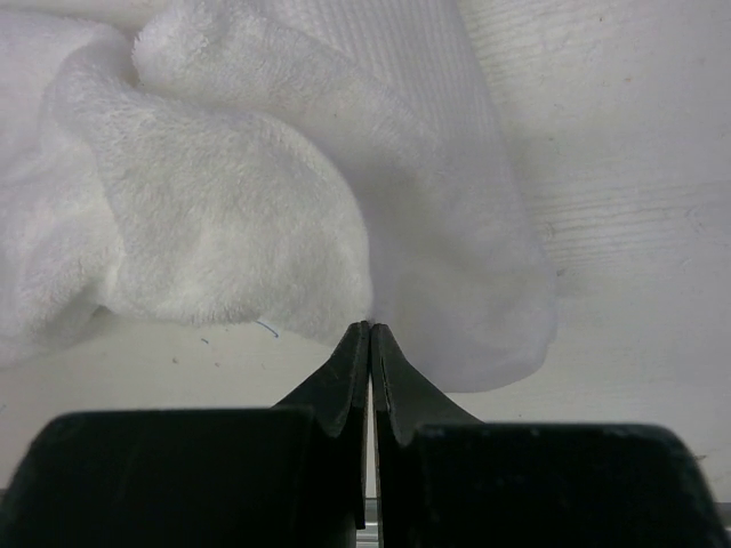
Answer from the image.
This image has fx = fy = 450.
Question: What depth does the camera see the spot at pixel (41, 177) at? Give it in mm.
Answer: 205 mm

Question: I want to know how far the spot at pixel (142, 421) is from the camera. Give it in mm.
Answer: 34 mm

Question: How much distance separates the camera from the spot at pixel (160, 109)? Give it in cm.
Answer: 16.5 cm

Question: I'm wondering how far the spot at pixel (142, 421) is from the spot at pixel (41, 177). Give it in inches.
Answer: 8.9 in

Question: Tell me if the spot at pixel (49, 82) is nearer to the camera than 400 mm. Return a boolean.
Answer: true

